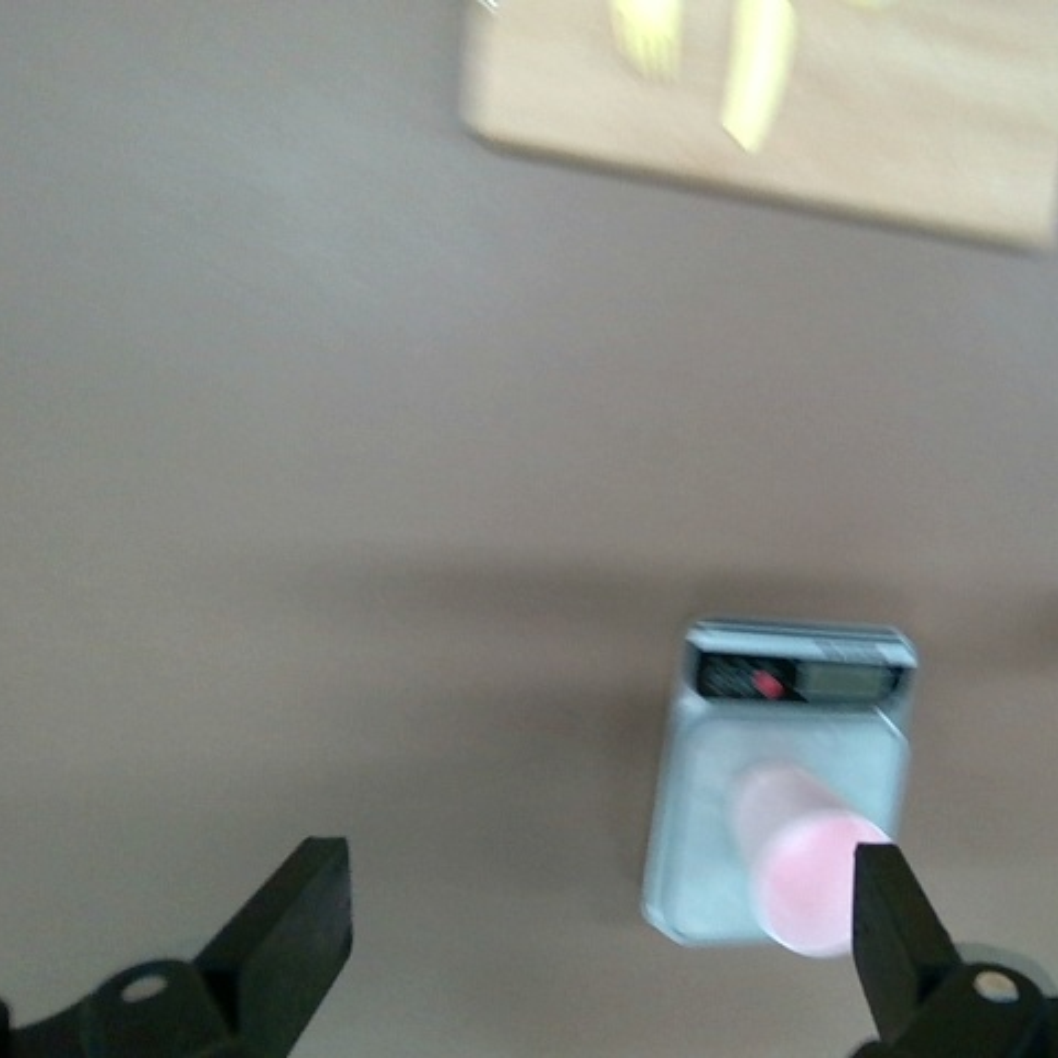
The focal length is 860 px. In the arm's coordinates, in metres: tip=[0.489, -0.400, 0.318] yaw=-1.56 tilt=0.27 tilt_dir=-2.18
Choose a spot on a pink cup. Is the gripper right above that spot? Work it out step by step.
Pink cup: at (796, 836)
Going straight down, the gripper lands at: (511, 515)
Offset right in the picture ~ 0.123 m
Offset up in the picture ~ -0.147 m
Picture right, in the arm's axes = (cos(yaw), sin(yaw)) = (cos(-1.56), sin(-1.56)) = (0.011, -1.000)
Picture up, in the arm's axes = (-sin(yaw), cos(yaw)) = (1.000, 0.011)
Move = offset right * picture right + offset up * picture up = 0.123 * (0.011, -1.000) + (-0.147) * (1.000, 0.011) = (-0.146, -0.125) m
New position = tip + move = (0.489, -0.400) + (-0.146, -0.125) = (0.343, -0.525) m
Length of the move = sqrt((-0.146)**2 + (-0.125)**2) = 0.192 m
Lined up (within 0.02 m)? 0.192 >= 0.02, so no
